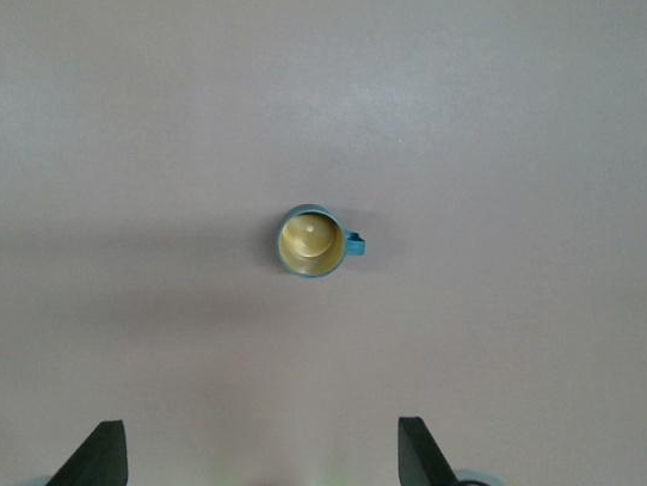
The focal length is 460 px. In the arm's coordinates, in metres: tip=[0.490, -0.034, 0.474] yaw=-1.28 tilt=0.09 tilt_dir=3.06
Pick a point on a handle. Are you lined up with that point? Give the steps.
Handle: at (355, 244)
Spot straight below the gripper: (293, 232)
Gap right in the image ≈ 0.077 m
Gap up in the image ≈ -0.006 m
Image right, in the arm's axes = (cos(yaw), sin(yaw)) = (cos(-1.28), sin(-1.28)) = (0.287, -0.958)
Image up, in the arm's axes = (-sin(yaw), cos(yaw)) = (0.958, 0.287)
Move = gap right * image right + gap up * image up = 0.077 * (0.287, -0.958) + (-0.006) * (0.958, 0.287) = (0.016, -0.075) m
Target = tip + move = (0.490, -0.034) + (0.016, -0.075) = (0.506, -0.109) m
Length of the move = sqrt(0.016^2 + (-0.075)^2) = 0.077 m
Lined up (within 0.02 m)? 0.077 >= 0.02, so no
